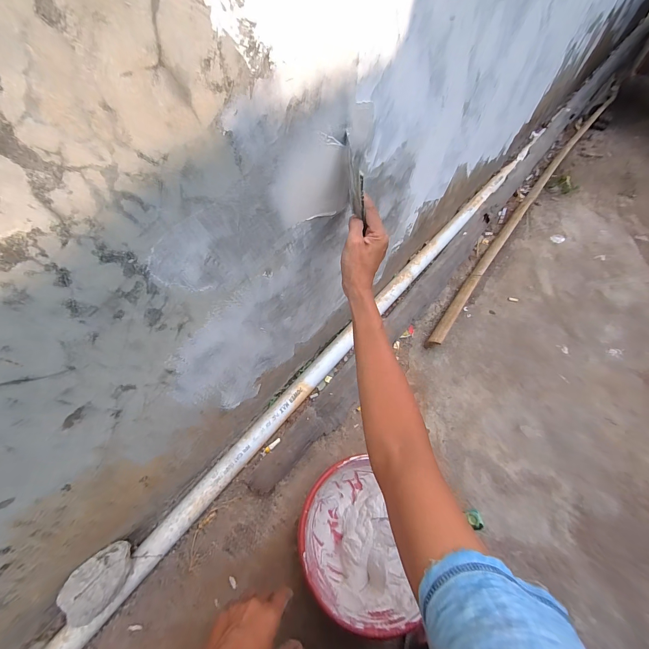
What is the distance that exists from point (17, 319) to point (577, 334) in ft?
3.689

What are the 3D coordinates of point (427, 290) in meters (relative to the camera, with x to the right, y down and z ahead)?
(0.299, -0.098, 0.886)

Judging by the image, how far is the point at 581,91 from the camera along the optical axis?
1477 millimetres

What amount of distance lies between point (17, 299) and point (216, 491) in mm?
525

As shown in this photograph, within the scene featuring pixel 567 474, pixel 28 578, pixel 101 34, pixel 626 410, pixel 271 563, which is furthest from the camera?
pixel 626 410

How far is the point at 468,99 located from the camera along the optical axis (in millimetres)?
615

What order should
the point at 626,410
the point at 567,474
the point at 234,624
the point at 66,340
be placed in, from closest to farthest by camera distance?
the point at 66,340 → the point at 234,624 → the point at 567,474 → the point at 626,410

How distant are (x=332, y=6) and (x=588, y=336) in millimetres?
970

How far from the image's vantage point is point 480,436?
0.713 meters

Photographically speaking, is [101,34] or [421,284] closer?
[101,34]

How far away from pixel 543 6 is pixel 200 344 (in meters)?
0.979

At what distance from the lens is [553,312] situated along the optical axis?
0.895 metres

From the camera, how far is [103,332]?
0.957 ft

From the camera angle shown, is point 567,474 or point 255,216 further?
point 567,474

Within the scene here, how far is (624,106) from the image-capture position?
1.388 meters

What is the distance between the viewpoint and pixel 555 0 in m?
0.681

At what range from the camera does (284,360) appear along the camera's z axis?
2.121 ft

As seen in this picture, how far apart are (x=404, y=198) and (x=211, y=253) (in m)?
0.465

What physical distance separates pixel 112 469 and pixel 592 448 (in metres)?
0.954

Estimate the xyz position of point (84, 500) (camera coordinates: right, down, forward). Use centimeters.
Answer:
(-32.4, 23.7, 41.2)

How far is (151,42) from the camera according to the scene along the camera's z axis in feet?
0.659

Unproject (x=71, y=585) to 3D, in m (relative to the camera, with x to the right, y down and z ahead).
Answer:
(-0.385, 0.398, 0.464)

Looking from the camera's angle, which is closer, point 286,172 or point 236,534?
point 286,172
